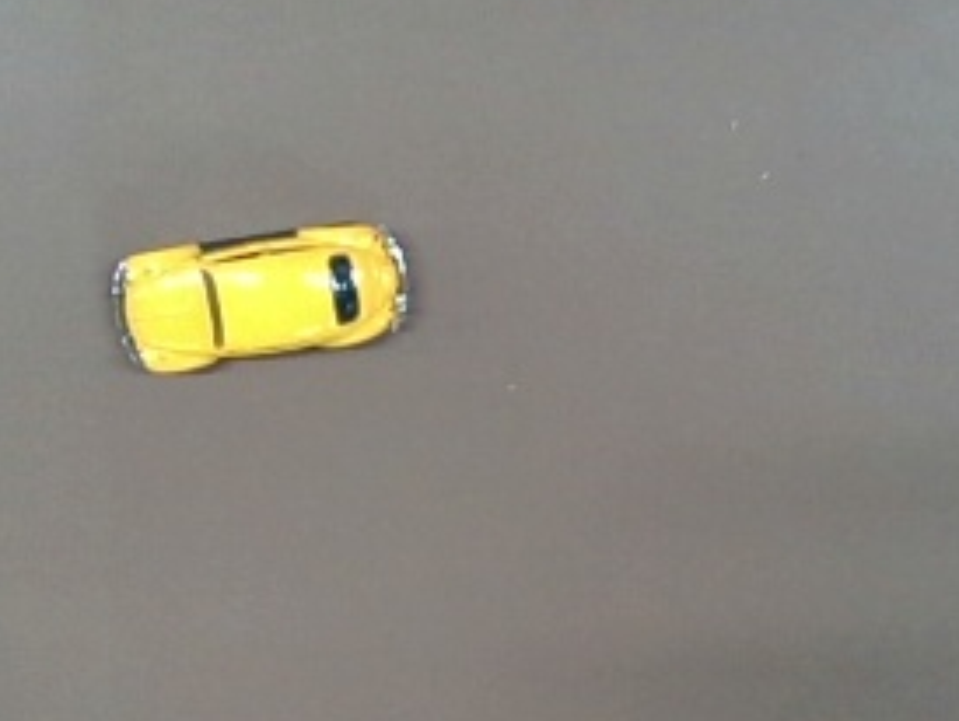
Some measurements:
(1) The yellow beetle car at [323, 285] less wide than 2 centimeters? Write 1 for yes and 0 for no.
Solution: 0
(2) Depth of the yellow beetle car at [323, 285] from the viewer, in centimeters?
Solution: 51 centimeters
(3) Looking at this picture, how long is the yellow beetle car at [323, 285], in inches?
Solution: 4 inches
